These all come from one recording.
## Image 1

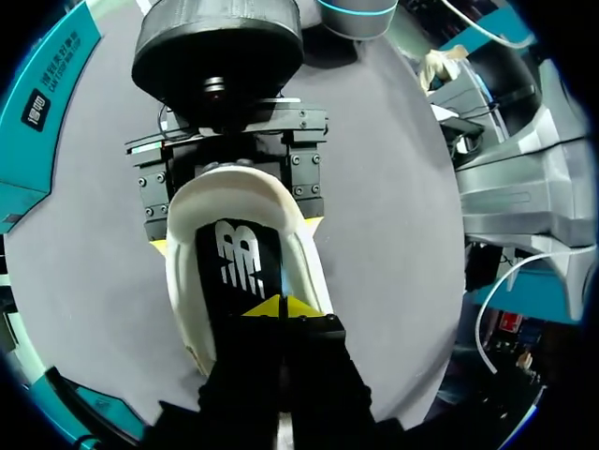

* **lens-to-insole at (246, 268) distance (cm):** 13.0
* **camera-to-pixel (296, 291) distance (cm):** 11.0
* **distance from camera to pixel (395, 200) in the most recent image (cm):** 21.5
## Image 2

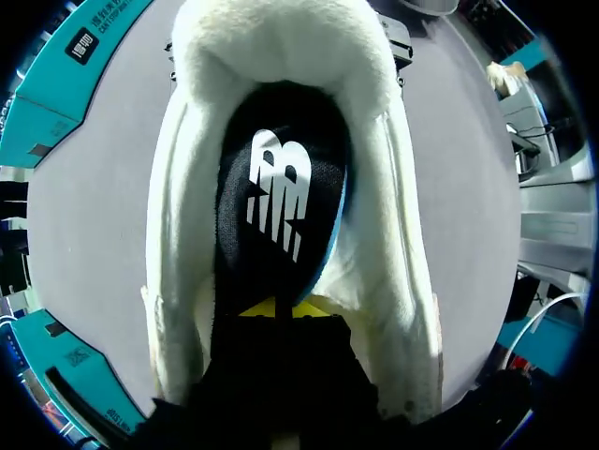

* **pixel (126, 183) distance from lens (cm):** 12.7
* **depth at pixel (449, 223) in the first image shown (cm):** 24.7
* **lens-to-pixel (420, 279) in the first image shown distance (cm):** 22.7
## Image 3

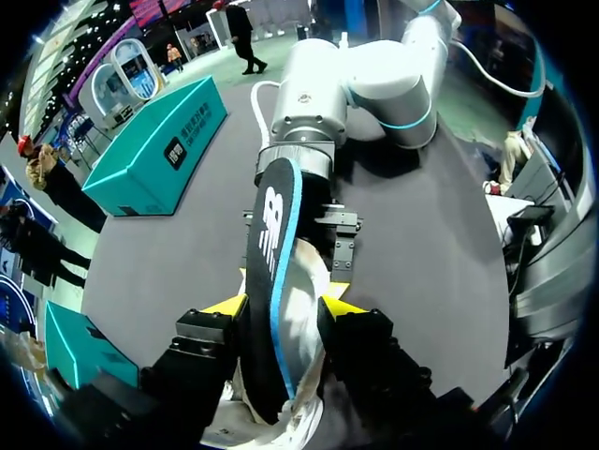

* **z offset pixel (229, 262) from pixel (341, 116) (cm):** 7.9
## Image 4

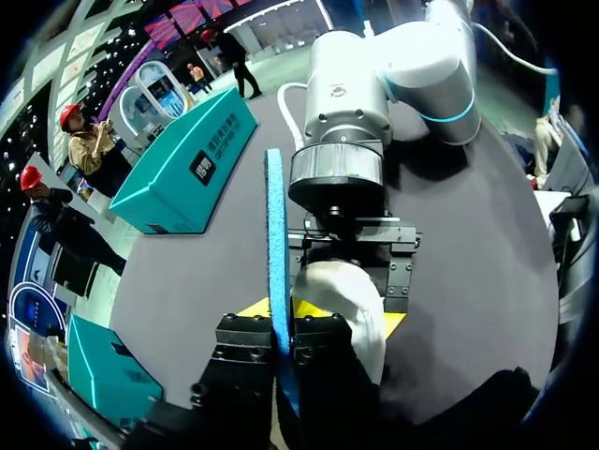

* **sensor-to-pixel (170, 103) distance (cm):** 426.2
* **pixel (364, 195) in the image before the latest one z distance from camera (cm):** 29.5
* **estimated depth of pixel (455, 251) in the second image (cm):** 14.0
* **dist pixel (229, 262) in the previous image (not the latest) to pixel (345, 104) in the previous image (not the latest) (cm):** 27.4
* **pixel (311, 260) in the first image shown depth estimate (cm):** 9.8
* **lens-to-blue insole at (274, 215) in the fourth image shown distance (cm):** 9.0
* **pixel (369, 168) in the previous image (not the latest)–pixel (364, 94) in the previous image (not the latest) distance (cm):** 15.0
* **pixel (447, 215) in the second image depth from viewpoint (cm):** 13.8
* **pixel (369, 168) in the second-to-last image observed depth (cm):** 31.8
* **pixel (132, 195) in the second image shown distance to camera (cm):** 12.8
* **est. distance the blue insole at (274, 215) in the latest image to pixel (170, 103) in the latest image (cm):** 659.3
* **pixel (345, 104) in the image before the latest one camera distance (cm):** 21.6
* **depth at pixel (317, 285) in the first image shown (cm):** 10.1
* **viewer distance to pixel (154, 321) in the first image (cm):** 14.7
